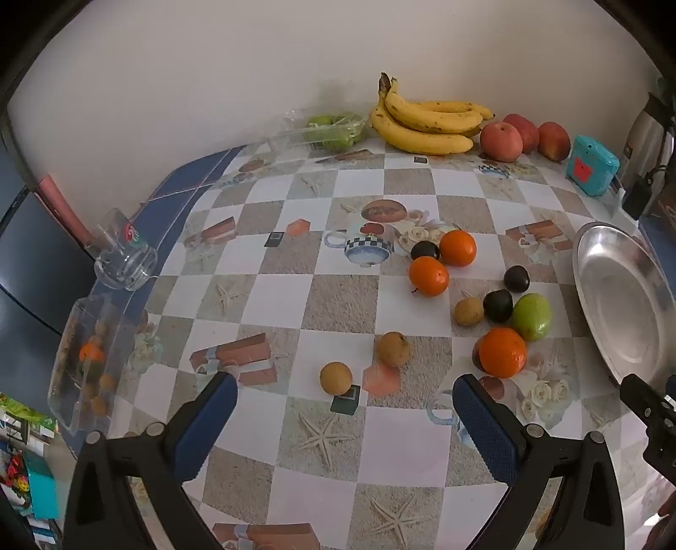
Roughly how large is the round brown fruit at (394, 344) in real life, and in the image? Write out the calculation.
Actual span: about 2.7 cm
Endpoints: (394, 331), (394, 367)
Span in pixels = 367 - 331 = 36 px
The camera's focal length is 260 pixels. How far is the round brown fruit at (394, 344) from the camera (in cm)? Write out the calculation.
Distance from the camera = focal length * actual span / span in pixels = 260 * 2.7 / 36 = 19.5 cm
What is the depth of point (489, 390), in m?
0.17
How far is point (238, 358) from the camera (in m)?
0.23
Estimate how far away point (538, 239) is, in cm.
23.4
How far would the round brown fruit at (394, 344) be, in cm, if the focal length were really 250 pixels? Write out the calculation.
Distance from the camera = focal length * actual span / span in pixels = 250 * 2.7 / 36 = 18.8 cm
